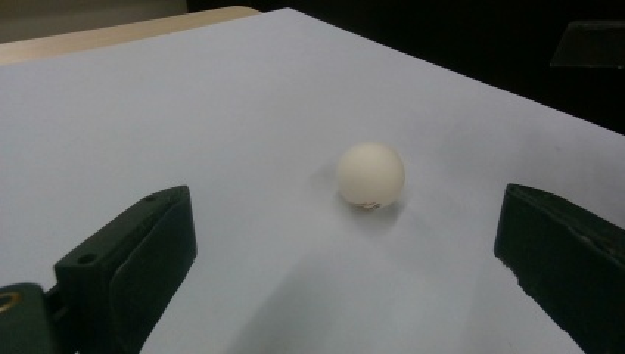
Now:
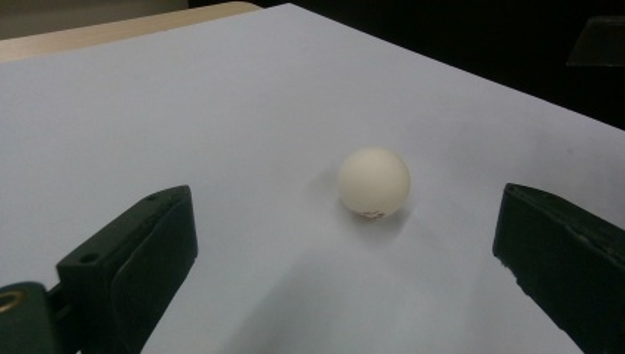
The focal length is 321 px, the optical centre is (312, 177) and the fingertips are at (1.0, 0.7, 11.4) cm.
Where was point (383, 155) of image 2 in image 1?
[380, 150]
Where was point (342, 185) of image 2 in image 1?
[340, 178]
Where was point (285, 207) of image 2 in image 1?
[285, 200]
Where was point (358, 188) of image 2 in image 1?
[356, 180]
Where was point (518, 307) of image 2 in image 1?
[516, 302]
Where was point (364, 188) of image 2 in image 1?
[361, 180]
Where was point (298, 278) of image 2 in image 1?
[298, 274]
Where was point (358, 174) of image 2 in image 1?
[356, 168]
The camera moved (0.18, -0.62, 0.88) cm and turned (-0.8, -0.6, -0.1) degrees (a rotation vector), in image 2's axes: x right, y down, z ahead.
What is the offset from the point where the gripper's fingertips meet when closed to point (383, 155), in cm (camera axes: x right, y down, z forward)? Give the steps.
Same point in image 1: (380, 150)
Lens distortion: small
Without the rotation = (380, 150) rotated by (0.8, 0.6, 0.1) degrees = (384, 146)
Parallax in y = 146 - 155 = -9 px, too small to triangulate
Estimated depth ≈ 17.1 cm
Right of the camera = (x - centre x) * depth / focal length = (383 - 312) * 17.1 / 321 = 3.8 cm
Down from the camera = (y - centre y) * depth / focal length = (155 - 177) * 17.1 / 321 = -1.2 cm
Offset = (right, down, depth) - fingertips = (3.8, -1.2, 17.1) - (1.0, 0.7, 11.4) = (2.8, -1.9, 5.7) cm
Between the fingers? no
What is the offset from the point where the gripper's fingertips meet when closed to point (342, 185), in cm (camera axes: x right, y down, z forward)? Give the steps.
Same point in image 1: (340, 178)
Lens distortion: small
Without the rotation = (340, 178) rotated by (0.8, 0.6, 0.1) degrees = (343, 174)
Parallax in y = 174 - 185 = -11 px
Pixels from centre = 174 - 177 = -3 px
Depth = (focal length * move down - pixels from centre * move ahead) / parallax = (321 * (-0.62) - (-3) * 0.88) / (-11) = (-199.02 - (-2.64)) / (-11) = -196.38 / (-11) = 17.9 cm
Right of the camera = (x - centre x) * depth / focal length = (342 - 312) * 17.9 / 321 = 1.7 cm
Down from the camera = (y - centre y) * depth / focal length = (185 - 177) * 17.9 / 321 = 0.4 cm
Offset = (right, down, depth) - fingertips = (1.7, 0.4, 17.9) - (1.0, 0.7, 11.4) = (0.7, -0.3, 6.5) cm
Between the fingers? no
